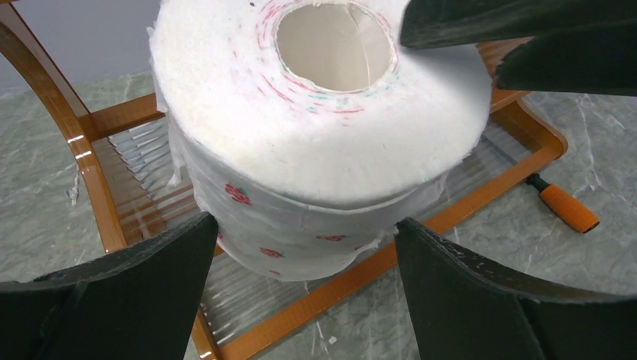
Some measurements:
Towing the white paper towel roll and the orange handle away from the lens together, is the white paper towel roll the trailing one?
Yes
Suppose a camera move to centre the orange handle is too large. Which side of centre will the orange handle end up on, right or left?
Left
If the picture were rotated 90 degrees clockwise, would the white paper towel roll appear above or below the orange handle?
Above
In a re-render with exponential distance fog, which would show stronger contrast, the orange handle or the white paper towel roll?
The white paper towel roll
